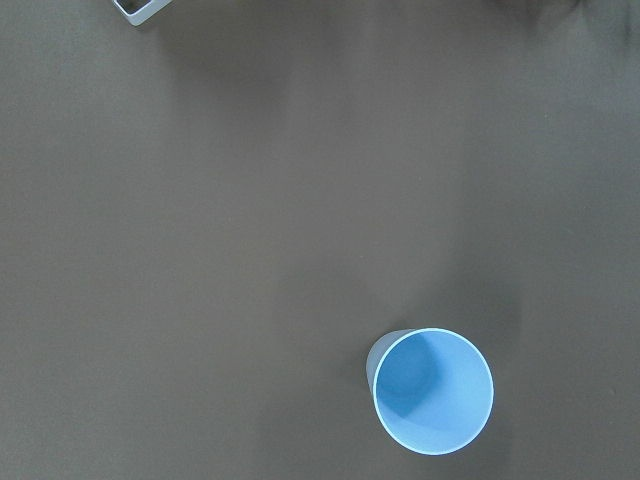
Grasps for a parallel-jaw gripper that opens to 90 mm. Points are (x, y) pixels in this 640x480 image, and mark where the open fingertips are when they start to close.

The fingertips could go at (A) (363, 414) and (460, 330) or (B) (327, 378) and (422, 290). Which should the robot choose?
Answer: A

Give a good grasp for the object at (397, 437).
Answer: [[384, 437], [457, 329]]

